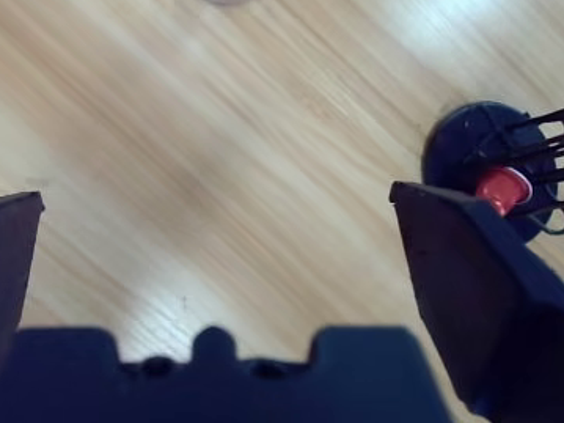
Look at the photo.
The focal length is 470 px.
From the camera, how far is the point at <121, 104>? 11.4 in
what is distance of the point at <329, 95> to the camera 13.4 in
Which one is less deep in the scene, the point at <195, 82> or the point at <60, 320>? the point at <60, 320>
So is the point at <487, 252> further from the camera than 7 in, would you say? Yes or no? no
